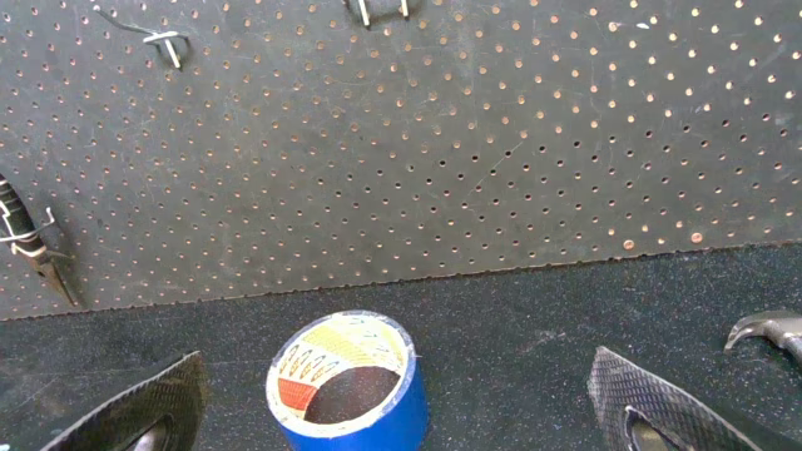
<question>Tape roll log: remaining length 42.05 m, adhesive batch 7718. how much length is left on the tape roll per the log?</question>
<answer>42.05 m</answer>
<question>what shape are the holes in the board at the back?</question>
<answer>They're small and round.</answer>
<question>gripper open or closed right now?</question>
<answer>It's open, with a wide gap between the two fingers.</answer>
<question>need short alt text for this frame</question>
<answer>Gripper view of blue tape on a dark workbench</answer>
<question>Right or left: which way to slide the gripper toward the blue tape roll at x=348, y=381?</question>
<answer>For the blue tape roll at x=348, y=381, it's left.</answer>
